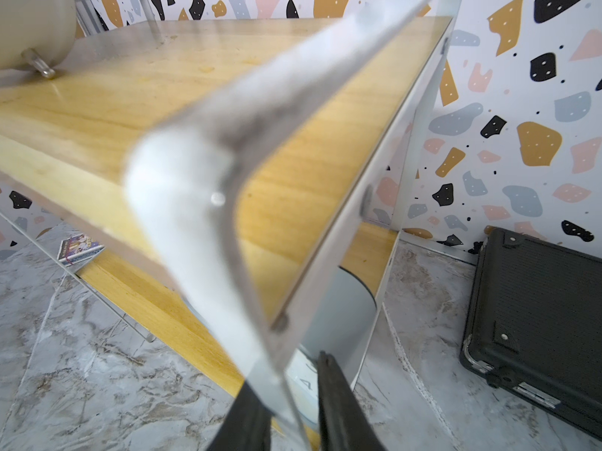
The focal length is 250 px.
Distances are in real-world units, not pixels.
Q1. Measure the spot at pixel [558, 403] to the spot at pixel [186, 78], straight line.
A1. 42.8 cm.

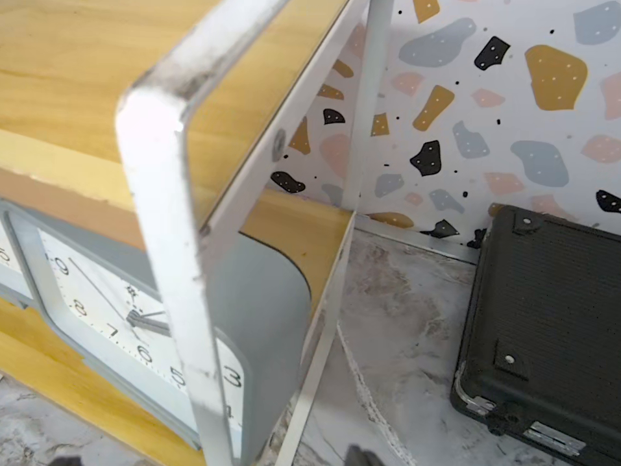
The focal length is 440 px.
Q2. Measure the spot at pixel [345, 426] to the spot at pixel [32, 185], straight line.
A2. 36.0 cm.

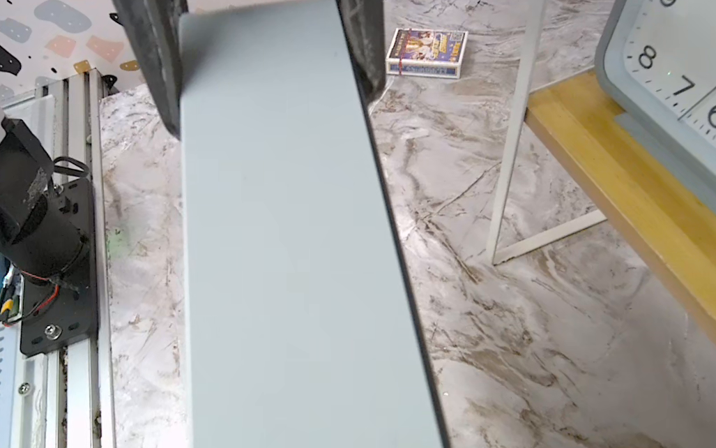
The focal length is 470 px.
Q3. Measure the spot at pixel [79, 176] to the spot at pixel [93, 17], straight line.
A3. 23.3 cm.

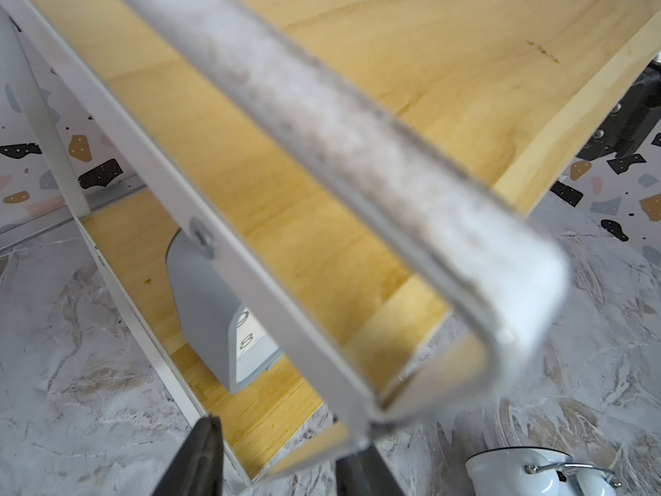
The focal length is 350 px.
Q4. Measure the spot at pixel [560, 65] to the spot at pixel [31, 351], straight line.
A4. 44.1 cm.

